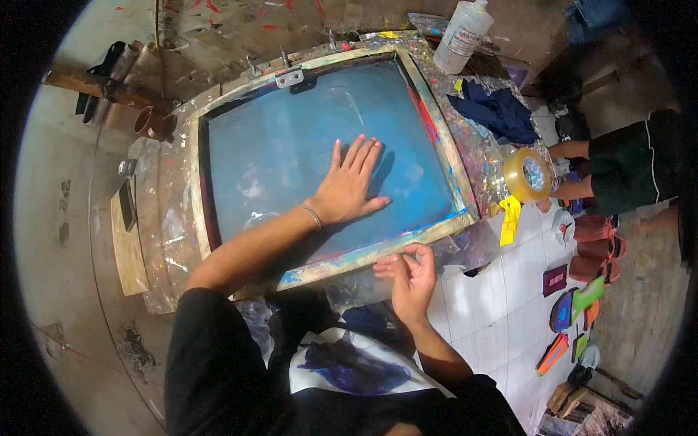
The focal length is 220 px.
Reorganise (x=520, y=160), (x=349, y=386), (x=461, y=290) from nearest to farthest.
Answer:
(x=349, y=386), (x=520, y=160), (x=461, y=290)

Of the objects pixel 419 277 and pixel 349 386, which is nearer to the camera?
pixel 349 386

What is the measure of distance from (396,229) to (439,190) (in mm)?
119

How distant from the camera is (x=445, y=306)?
41.98 inches

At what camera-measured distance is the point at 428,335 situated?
0.310m

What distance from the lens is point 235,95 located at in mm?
404

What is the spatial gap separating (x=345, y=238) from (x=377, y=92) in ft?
1.063

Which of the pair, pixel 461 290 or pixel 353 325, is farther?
pixel 461 290

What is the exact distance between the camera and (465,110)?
0.440m

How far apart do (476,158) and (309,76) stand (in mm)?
419

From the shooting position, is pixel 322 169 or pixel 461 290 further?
pixel 461 290

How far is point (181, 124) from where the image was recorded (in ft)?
1.429

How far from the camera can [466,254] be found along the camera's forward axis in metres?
0.426

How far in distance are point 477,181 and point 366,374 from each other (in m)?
0.421

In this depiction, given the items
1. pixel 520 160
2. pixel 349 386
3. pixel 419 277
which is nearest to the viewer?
pixel 349 386

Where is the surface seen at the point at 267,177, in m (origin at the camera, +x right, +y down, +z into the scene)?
(-0.179, -0.079, 0.419)

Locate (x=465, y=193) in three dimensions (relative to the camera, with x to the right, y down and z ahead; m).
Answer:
(0.207, -0.046, 0.387)

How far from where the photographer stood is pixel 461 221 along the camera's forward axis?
38.1 cm

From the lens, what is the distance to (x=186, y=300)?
0.222m

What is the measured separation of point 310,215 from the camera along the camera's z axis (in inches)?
13.86

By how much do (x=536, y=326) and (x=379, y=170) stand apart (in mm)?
1659

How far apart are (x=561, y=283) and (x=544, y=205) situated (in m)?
0.655

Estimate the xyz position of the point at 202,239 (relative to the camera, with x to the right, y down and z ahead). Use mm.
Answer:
(-312, 45, 371)
